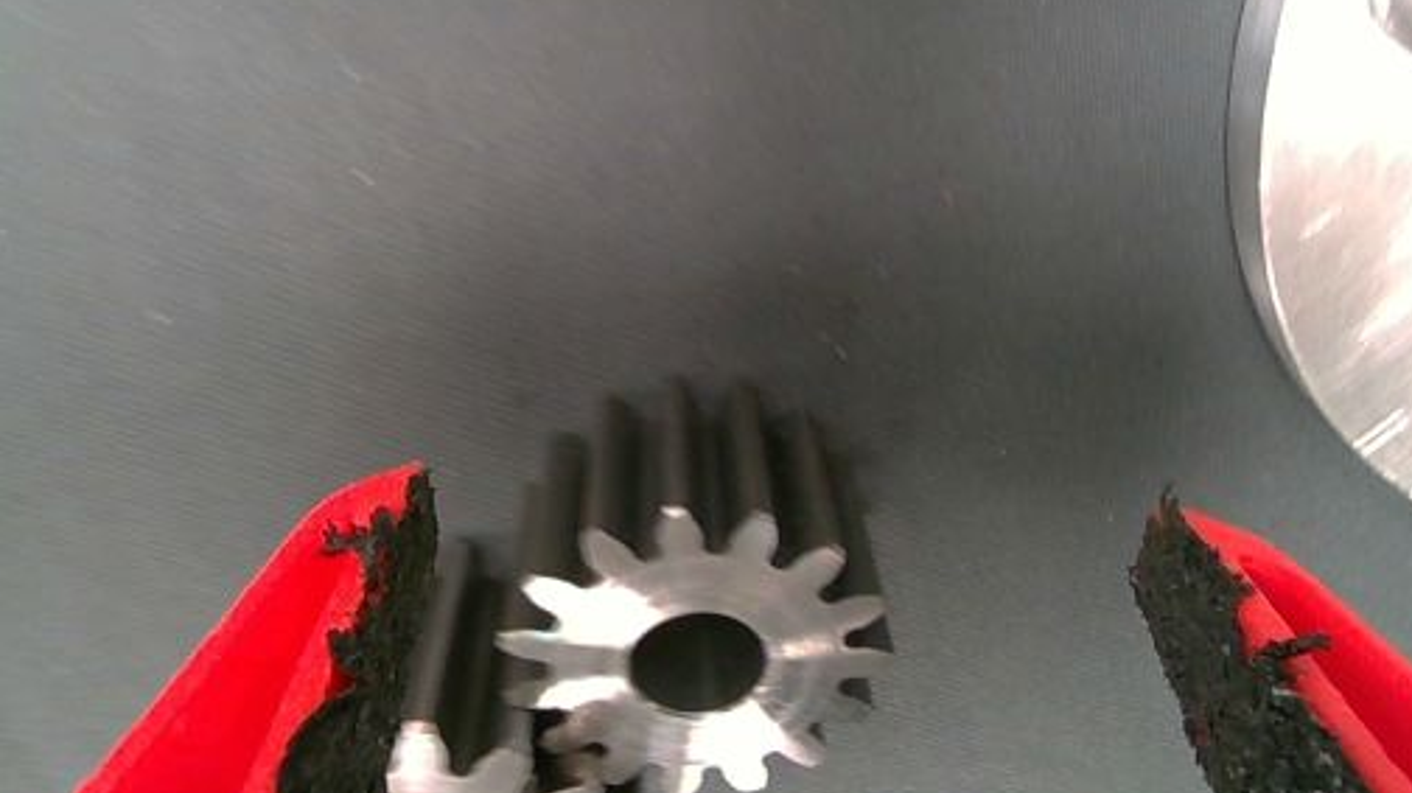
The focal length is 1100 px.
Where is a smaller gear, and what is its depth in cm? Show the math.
Position in the image: (698, 645)
Edges: (661, 421), (713, 768)
Apparent span = sqrt((713 - 661)^2 + (768 - 421)^2) = 351 px
Physical span: about 4.0 cm
Distance from the camera = focal length * physical span / apparent span = 1100 * 4.0 / 351 = 12.5 cm
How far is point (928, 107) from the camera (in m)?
0.119
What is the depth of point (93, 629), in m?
0.145
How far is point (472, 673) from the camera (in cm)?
12.9
